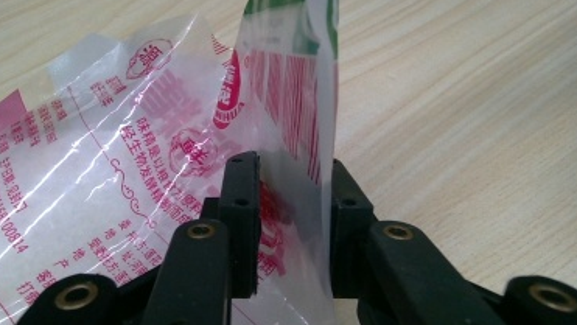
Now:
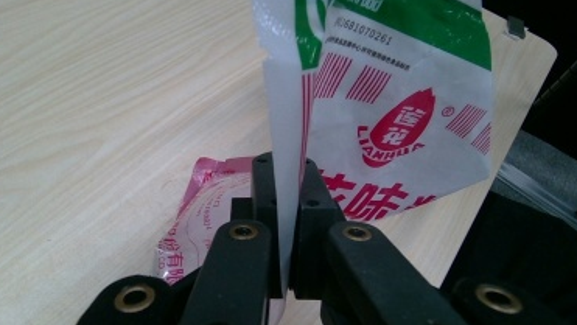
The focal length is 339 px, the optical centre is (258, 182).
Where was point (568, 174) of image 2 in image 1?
out of view
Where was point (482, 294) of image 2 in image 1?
on the gripper
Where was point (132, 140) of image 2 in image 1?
[376, 128]
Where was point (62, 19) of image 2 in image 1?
out of view
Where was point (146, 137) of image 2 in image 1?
[400, 124]
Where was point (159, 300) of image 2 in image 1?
on the gripper
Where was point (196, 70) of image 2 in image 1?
[473, 9]
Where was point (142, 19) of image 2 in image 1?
out of view
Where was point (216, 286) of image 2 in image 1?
on the gripper
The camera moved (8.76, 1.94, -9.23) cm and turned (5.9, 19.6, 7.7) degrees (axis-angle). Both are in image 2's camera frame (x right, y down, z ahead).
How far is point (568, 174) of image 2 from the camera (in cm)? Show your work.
Match in image 1: out of view, so can't triangulate
Depth: about 127.7 cm
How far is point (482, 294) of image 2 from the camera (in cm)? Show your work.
Match in image 1: it moves with the camera, so can't triangulate
Depth: about 5.9 cm
